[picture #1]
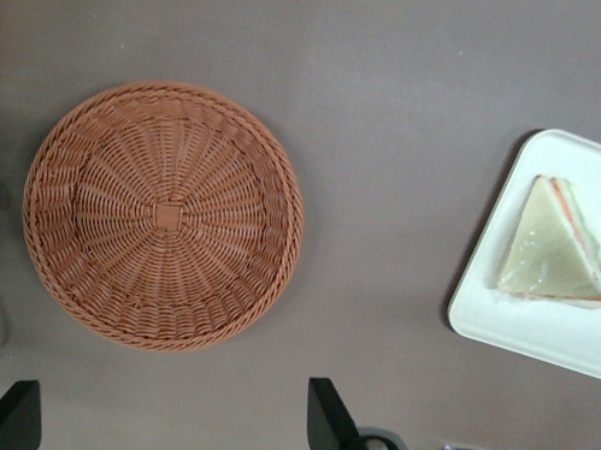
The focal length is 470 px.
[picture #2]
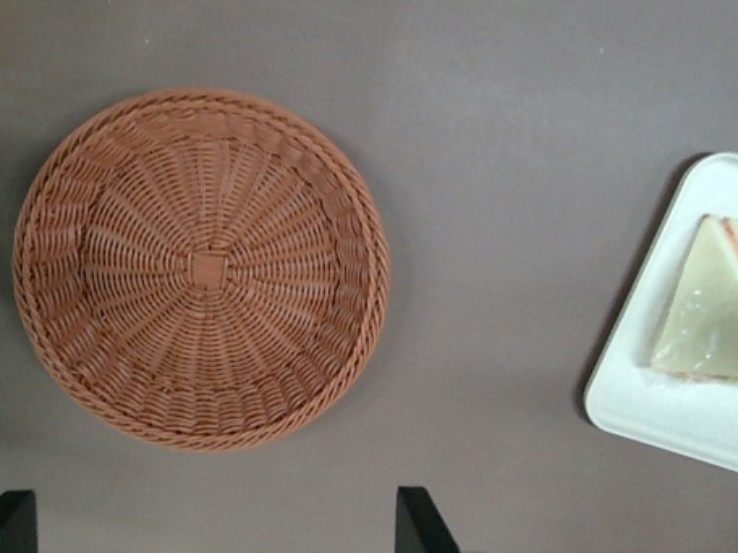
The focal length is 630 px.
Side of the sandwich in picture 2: right.
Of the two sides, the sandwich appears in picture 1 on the right.
